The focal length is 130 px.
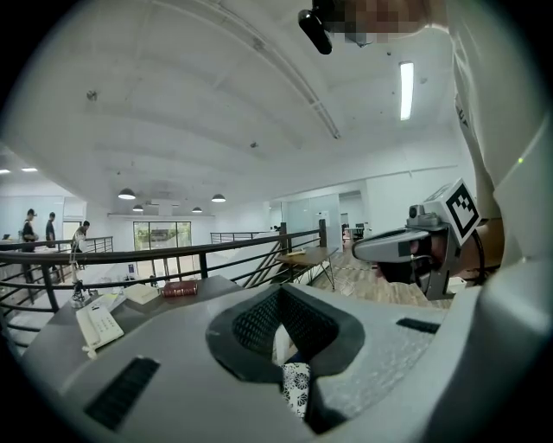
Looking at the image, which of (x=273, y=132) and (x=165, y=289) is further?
(x=273, y=132)

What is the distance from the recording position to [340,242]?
15.296 feet

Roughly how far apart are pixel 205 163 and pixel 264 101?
3.174 metres

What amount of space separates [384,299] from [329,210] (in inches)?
150.62

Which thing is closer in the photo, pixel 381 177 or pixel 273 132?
pixel 381 177

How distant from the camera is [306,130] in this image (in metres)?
3.030

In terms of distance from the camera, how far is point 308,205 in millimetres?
5348

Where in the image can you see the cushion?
(297, 386)

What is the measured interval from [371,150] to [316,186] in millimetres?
1691

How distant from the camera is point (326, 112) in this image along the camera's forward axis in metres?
2.168

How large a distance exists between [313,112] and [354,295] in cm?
348.7

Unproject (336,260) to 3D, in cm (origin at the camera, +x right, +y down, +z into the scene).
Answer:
(180.6, 125.2, 371.8)

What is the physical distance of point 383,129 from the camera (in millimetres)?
2312

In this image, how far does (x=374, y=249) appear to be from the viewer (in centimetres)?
15.1

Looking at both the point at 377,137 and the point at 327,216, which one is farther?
the point at 327,216

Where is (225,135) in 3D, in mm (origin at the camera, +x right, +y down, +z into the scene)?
(-1409, -2274, 3008)

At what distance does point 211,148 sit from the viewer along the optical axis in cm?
343.2

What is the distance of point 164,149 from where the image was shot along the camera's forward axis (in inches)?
112.90
